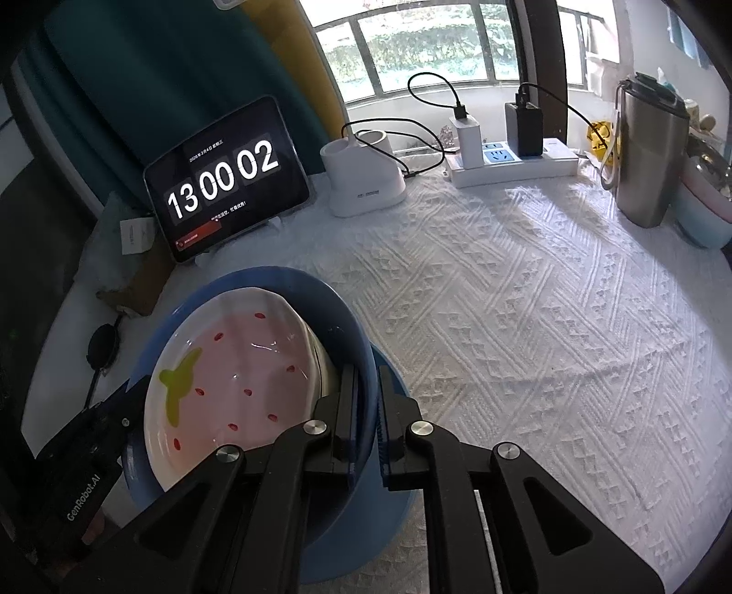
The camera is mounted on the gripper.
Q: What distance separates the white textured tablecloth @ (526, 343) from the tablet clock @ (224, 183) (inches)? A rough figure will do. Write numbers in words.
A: Sixteen inches
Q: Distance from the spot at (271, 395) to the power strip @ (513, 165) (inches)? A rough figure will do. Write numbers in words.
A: Fourteen inches
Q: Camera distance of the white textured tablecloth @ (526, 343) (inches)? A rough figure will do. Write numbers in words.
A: Seven inches
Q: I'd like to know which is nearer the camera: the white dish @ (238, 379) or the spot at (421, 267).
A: The white dish @ (238, 379)
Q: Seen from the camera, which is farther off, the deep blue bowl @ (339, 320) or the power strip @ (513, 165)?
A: The power strip
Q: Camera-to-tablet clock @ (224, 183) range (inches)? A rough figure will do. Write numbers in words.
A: Fourteen inches
